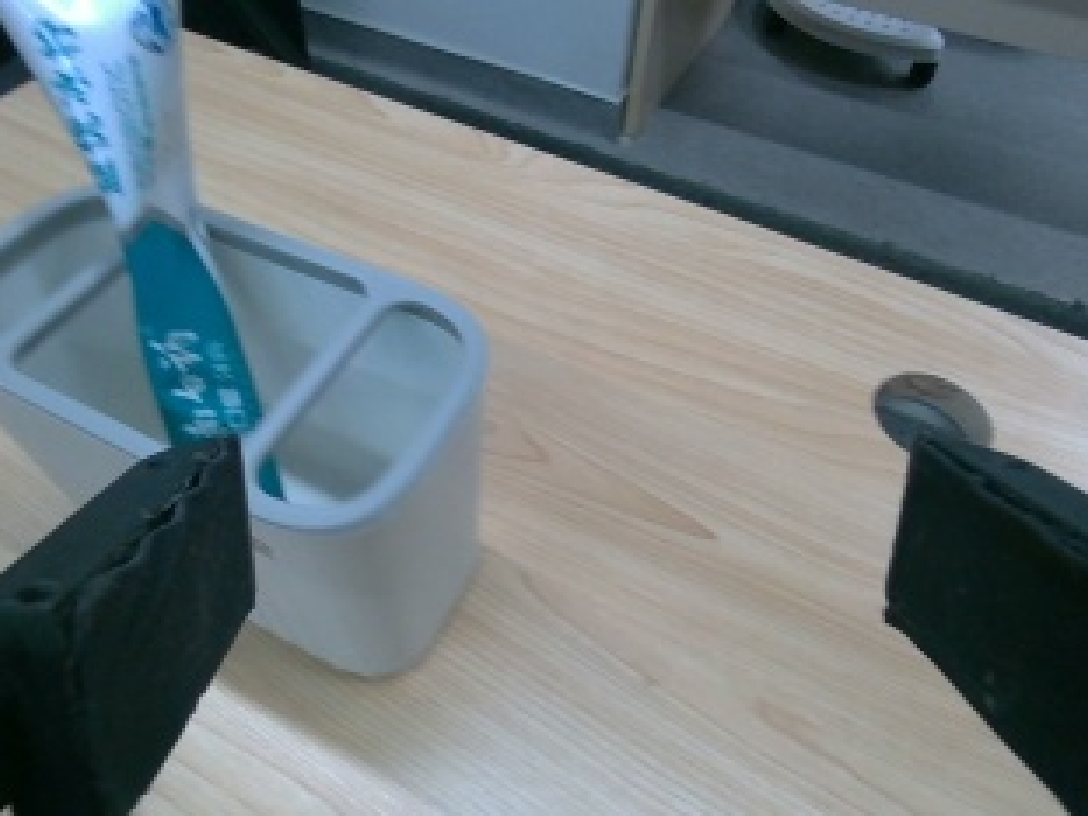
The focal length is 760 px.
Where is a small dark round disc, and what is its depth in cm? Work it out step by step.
Position in the image: (932, 408)
Edge pixels: (876, 412), (981, 407)
Span in pixels = sqrt((981 - 876)**2 + (412 - 407)**2) = 105 px
Physical span ~ 4.8 cm
Depth = focal length * physical span / span in pixels = 760 * 4.8 / 105 = 34.7 cm
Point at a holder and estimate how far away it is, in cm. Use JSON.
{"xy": [344, 509], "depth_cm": 16.5}
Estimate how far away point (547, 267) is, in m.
0.379
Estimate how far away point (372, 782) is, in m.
0.236
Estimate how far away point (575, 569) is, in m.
0.281
